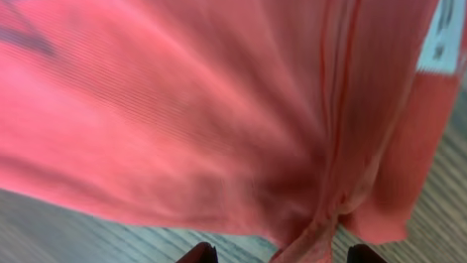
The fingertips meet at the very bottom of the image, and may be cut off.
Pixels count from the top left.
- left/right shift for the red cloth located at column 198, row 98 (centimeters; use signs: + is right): -3.3
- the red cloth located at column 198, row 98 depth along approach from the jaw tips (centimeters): 5.3
